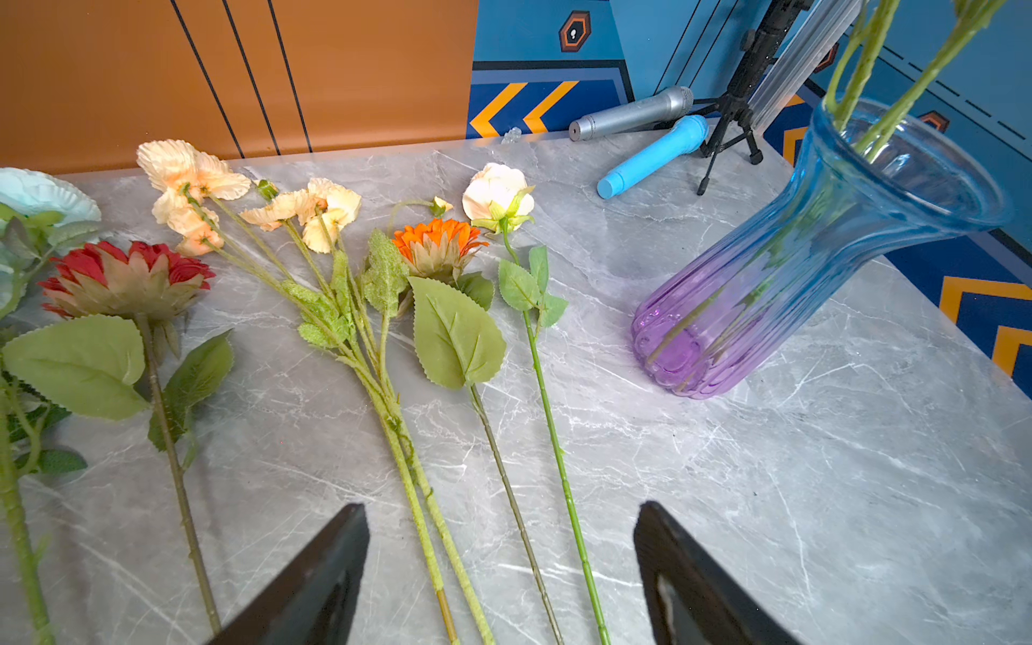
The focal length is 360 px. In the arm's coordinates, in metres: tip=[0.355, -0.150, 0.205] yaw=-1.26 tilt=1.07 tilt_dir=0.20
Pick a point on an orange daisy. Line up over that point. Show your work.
Orange daisy: at (438, 247)
Going straight down, the gripper lands at: (454, 555)
Error right in the picture ≈ -0.033 m
Error up in the picture ≈ 0.200 m
Picture right, in the arm's axes = (cos(yaw), sin(yaw)) = (cos(-1.26), sin(-1.26)) = (0.306, -0.952)
Picture up, in the arm's axes = (-sin(yaw), cos(yaw)) = (0.952, 0.306)
Move = error right × picture right + error up × picture up = -0.033 × (0.306, -0.952) + 0.200 × (0.952, 0.306) = (0.180, 0.093) m
New position = tip + move = (0.355, -0.150) + (0.180, 0.093) = (0.535, -0.057) m
Distance to move = √(0.180² + 0.093²) = 0.203 m
Lined up before moving (within 0.02 m)? 0.203 ≥ 0.02, so no
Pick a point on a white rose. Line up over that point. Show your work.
White rose: at (496, 184)
Going straight down, the gripper lands at: (454, 555)
Error right in the picture ≈ 0.017 m
Error up in the picture ≈ 0.307 m
Picture right, in the arm's axes = (cos(yaw), sin(yaw)) = (cos(-1.26), sin(-1.26)) = (0.306, -0.952)
Picture up, in the arm's axes = (-sin(yaw), cos(yaw)) = (0.952, 0.306)
Move = error right × picture right + error up × picture up = 0.017 × (0.306, -0.952) + 0.307 × (0.952, 0.306) = (0.297, 0.078) m
New position = tip + move = (0.355, -0.150) + (0.297, 0.078) = (0.652, -0.072) m
Distance to move = √(0.297² + 0.078²) = 0.307 m
Lined up before moving (within 0.02 m)? 0.307 ≥ 0.02, so no
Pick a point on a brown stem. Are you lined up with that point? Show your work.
Brown stem: at (141, 319)
Going straight down, the gripper lands at: (454, 555)
Error right in the picture ≈ -0.237 m
Error up in the picture ≈ 0.134 m
Picture right, in the arm's axes = (cos(yaw), sin(yaw)) = (cos(-1.26), sin(-1.26)) = (0.306, -0.952)
Picture up, in the arm's axes = (-sin(yaw), cos(yaw)) = (0.952, 0.306)
Move = error right × picture right + error up × picture up = -0.237 × (0.306, -0.952) + 0.134 × (0.952, 0.306) = (0.055, 0.267) m
New position = tip + move = (0.355, -0.150) + (0.055, 0.267) = (0.410, 0.117) m
Distance to move = √(0.055² + 0.267²) = 0.273 m
Lined up (within 0.02 m)? 0.273 ≥ 0.02, so no
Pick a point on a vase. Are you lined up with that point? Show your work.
Vase: at (854, 209)
Going straight down, the gripper lands at: (454, 555)
Error right in the picture ≈ 0.180 m
Error up in the picture ≈ 0.134 m
Picture right, in the arm's axes = (cos(yaw), sin(yaw)) = (cos(-1.26), sin(-1.26)) = (0.306, -0.952)
Picture up, in the arm's axes = (-sin(yaw), cos(yaw)) = (0.952, 0.306)
Move = error right × picture right + error up × picture up = 0.180 × (0.306, -0.952) + 0.134 × (0.952, 0.306) = (0.183, -0.130) m
New position = tip + move = (0.355, -0.150) + (0.183, -0.130) = (0.538, -0.280) m
Distance to move = √(0.183² + (-0.130)²) = 0.224 m
Lined up (within 0.02 m)? 0.224 ≥ 0.02, so no
